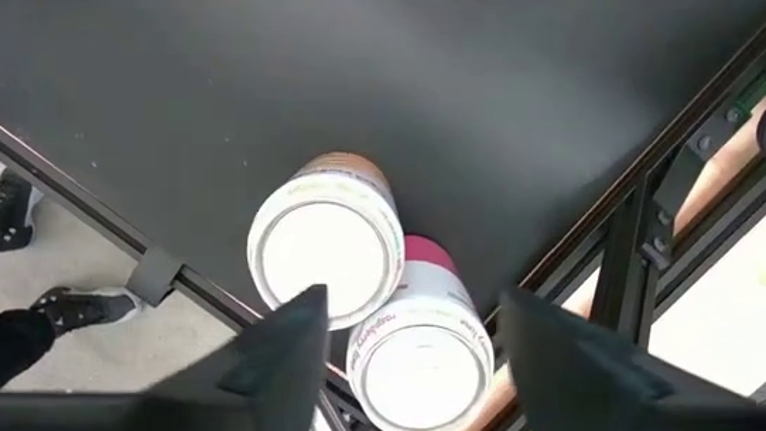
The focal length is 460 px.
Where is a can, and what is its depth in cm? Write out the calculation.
Location: (325, 232)
Edges: (281, 187), (381, 304)
Size in pixels = sqrt((381 - 281)^2 + (304 - 187)^2) = 154 px
Actual size: about 6.7 cm
Depth = focal length * actual size / size in pixels = 460 * 6.7 / 154 = 20.0 cm
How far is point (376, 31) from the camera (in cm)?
28.0
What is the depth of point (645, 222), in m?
0.25
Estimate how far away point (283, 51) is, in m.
0.28
